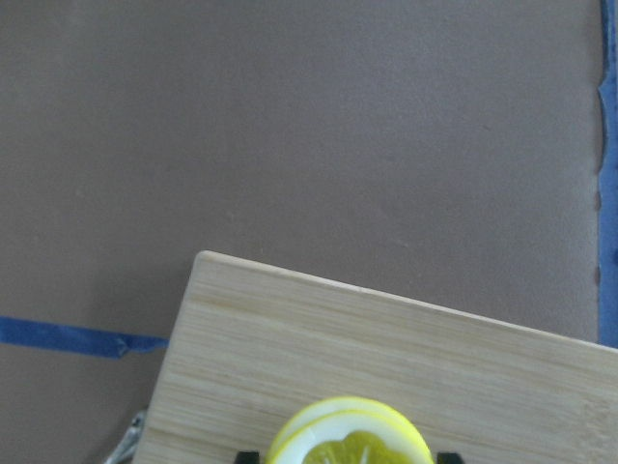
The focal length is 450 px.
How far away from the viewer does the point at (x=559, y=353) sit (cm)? 16.5 cm.
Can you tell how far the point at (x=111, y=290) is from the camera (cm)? 18.4 cm.
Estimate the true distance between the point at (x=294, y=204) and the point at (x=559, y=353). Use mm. 118 mm.
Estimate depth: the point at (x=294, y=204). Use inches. 7.6 in.
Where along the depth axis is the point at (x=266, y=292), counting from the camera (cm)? 16.7 cm.
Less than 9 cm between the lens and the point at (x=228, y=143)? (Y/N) N.
